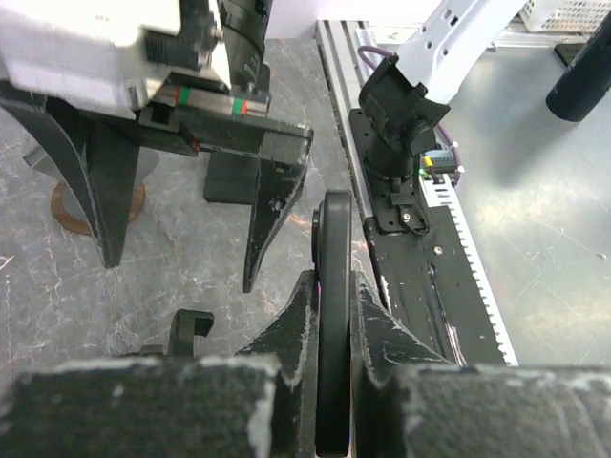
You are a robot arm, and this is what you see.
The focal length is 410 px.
Q: Depth difference? point (532, 166) vs. point (21, 415).
A: ~53.2 centimeters
Q: Between point (114, 332) and point (209, 193), what's closest to the camera?
A: point (114, 332)
Q: Point (21, 415) from point (114, 332), distance?
A: ~41.9 centimeters
Q: From the camera, how far is point (293, 257)?
A: ~46.8 centimeters
